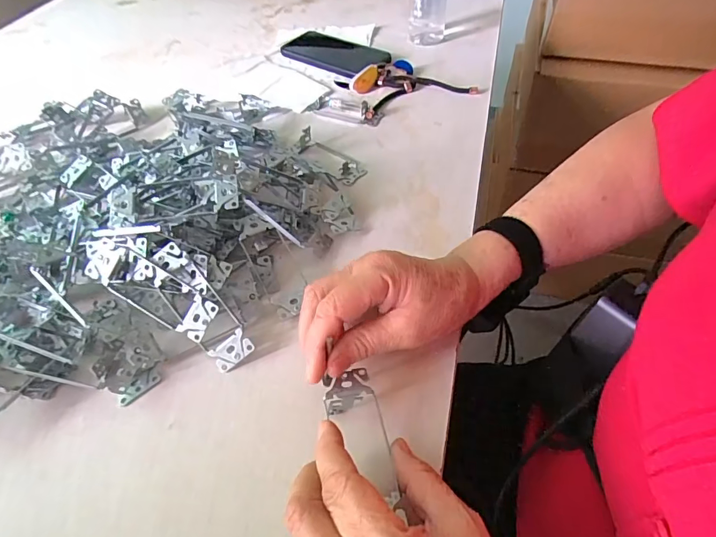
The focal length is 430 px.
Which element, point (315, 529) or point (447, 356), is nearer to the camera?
point (315, 529)

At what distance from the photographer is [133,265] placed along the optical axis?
34.2 cm

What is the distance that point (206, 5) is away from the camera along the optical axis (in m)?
0.775

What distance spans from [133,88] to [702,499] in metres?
0.767

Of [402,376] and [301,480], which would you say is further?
[402,376]

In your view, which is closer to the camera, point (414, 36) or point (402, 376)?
point (402, 376)

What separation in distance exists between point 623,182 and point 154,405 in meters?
0.399

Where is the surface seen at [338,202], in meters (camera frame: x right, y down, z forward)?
(-0.019, -0.065, 0.424)

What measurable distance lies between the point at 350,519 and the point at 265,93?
1.787ft

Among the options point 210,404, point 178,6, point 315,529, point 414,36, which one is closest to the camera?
point 315,529

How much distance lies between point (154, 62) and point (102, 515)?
0.654 metres

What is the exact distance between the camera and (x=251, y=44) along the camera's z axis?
698 millimetres

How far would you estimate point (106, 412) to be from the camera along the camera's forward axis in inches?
12.51

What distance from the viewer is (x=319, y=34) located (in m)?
0.672

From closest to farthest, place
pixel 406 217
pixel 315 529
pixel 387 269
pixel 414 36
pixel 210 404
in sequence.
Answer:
pixel 315 529 < pixel 387 269 < pixel 210 404 < pixel 406 217 < pixel 414 36

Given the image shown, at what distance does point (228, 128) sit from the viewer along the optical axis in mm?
439

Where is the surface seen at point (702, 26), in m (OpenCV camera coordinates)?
(0.520, -0.365, 0.642)

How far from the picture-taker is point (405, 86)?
0.571 meters

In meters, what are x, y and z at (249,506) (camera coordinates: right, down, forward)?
(-0.070, 0.153, 0.273)

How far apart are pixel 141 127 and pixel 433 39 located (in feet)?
1.447

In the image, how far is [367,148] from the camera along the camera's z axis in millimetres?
499

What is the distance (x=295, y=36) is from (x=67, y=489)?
65.9 centimetres

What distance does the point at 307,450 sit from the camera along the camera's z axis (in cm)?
28.9
